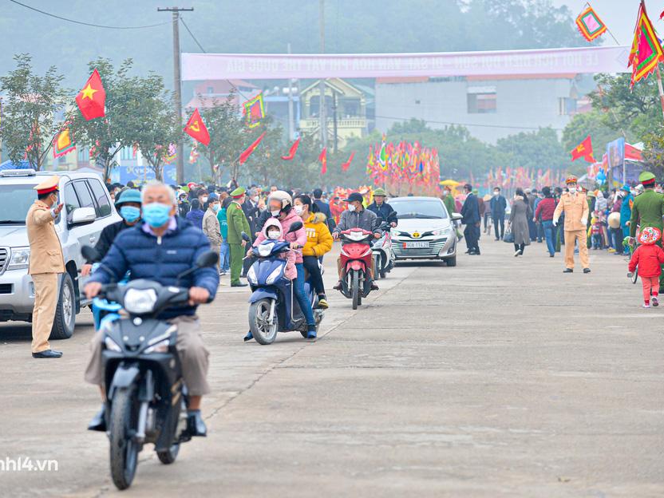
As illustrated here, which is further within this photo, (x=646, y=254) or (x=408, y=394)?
(x=646, y=254)

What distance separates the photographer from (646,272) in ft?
59.9

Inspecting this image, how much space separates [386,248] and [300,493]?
1662 cm

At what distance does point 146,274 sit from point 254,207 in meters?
21.1

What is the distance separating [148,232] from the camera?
7.36m

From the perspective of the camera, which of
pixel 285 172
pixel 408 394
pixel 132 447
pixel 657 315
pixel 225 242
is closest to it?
pixel 132 447

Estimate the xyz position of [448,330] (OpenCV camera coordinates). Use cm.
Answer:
(137, 96, 1471)

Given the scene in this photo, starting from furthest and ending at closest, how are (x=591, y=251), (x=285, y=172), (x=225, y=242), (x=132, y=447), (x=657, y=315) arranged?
(x=285, y=172), (x=591, y=251), (x=225, y=242), (x=657, y=315), (x=132, y=447)

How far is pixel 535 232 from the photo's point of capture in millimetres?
45050

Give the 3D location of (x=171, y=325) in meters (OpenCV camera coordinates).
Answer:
(-0.89, 0.43, 6.95)

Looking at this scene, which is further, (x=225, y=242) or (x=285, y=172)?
(x=285, y=172)

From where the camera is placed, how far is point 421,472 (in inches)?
277

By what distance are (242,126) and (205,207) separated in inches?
1069

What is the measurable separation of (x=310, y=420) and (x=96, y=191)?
30.1 feet

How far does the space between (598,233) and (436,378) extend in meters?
28.5

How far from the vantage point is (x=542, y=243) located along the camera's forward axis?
4336 centimetres

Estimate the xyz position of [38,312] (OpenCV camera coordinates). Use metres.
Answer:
(-3.03, 0.66, 12.81)

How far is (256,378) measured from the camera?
10709 mm

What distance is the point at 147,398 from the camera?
6659mm

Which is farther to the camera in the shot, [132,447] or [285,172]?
[285,172]

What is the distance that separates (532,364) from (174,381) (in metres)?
5.59

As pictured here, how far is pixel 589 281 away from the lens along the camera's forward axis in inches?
926

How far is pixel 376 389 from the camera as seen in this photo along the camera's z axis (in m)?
10.1
